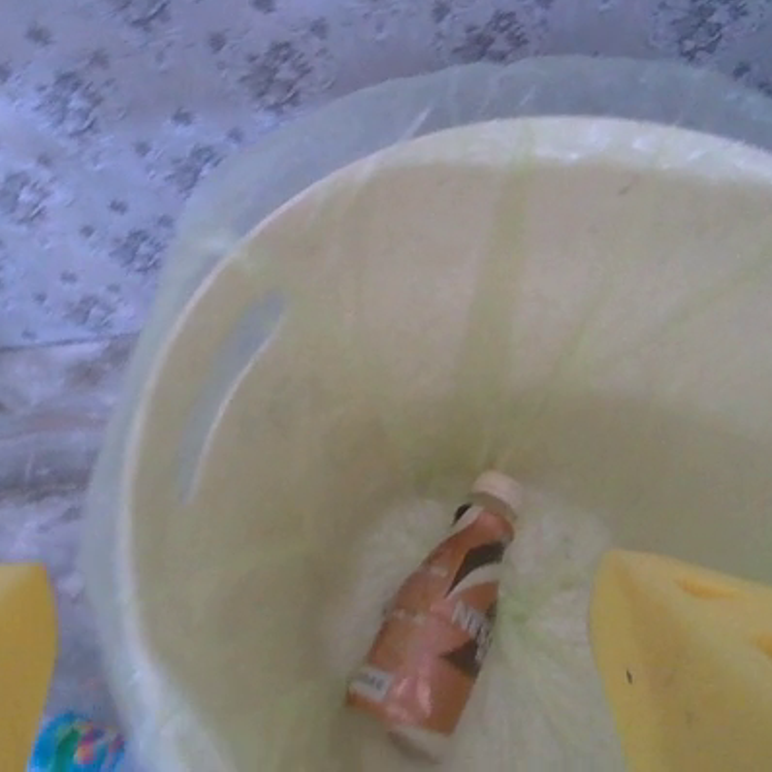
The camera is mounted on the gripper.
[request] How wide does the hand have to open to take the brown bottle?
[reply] 5.2 cm
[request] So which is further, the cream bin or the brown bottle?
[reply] the brown bottle
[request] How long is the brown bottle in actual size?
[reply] 15.8 cm
